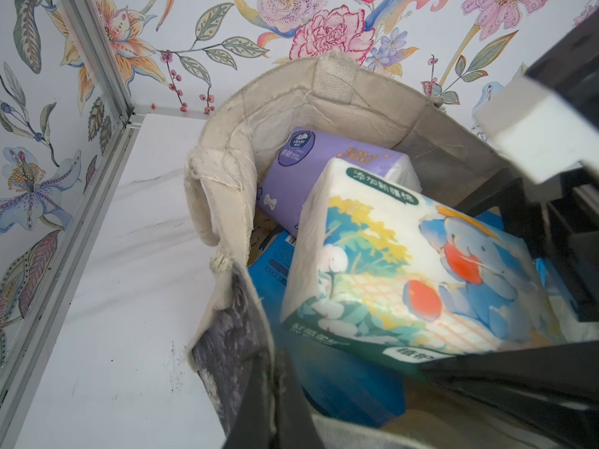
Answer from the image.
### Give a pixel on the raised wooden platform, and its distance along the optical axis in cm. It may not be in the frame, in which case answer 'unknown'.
unknown

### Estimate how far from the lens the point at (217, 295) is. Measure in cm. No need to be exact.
11 centimetres or so.

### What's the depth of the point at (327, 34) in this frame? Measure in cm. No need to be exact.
The depth is 48 centimetres.

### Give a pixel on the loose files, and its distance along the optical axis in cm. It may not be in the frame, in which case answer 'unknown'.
unknown

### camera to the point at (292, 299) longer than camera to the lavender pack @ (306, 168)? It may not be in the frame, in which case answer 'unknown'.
No.

